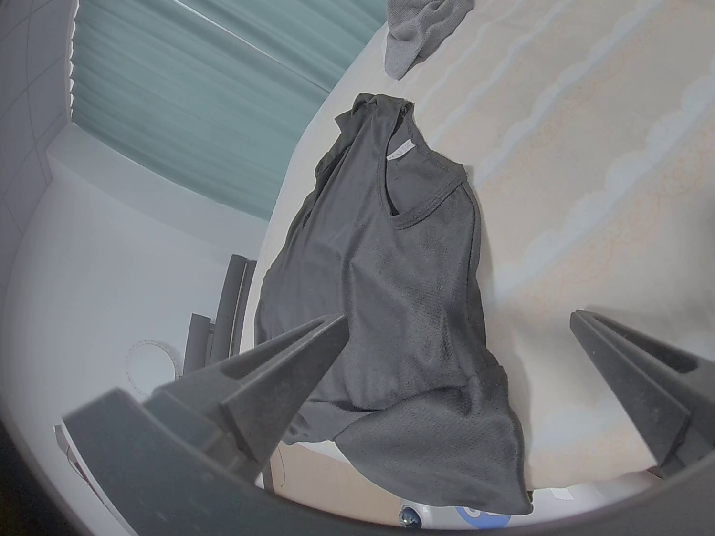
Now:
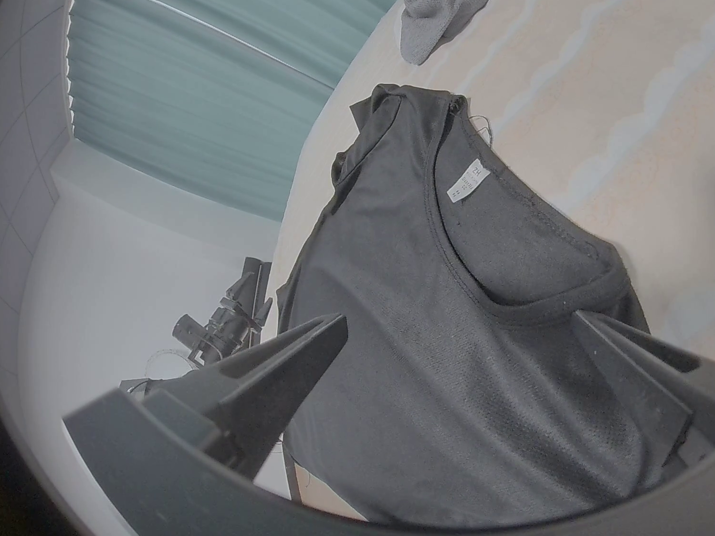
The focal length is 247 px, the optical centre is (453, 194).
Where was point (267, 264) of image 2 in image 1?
[252, 263]
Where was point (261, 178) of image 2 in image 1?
[252, 176]
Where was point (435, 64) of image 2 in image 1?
[409, 80]
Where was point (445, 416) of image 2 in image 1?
[380, 342]
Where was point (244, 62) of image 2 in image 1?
[244, 62]
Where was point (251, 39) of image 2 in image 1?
[253, 40]
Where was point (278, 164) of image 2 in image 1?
[269, 164]
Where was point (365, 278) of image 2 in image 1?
[338, 250]
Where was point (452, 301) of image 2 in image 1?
[394, 255]
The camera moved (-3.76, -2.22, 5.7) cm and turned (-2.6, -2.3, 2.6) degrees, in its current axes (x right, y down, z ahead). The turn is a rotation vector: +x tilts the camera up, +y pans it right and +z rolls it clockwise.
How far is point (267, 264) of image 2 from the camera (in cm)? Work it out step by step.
Same point in image 1: (252, 263)
Lens distortion: too large to triangulate
Estimated depth ≈ 189.8 cm
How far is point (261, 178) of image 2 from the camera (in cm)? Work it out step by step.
Same point in image 1: (252, 176)
Lens distortion: too large to triangulate
Estimated depth ≈ 185.7 cm
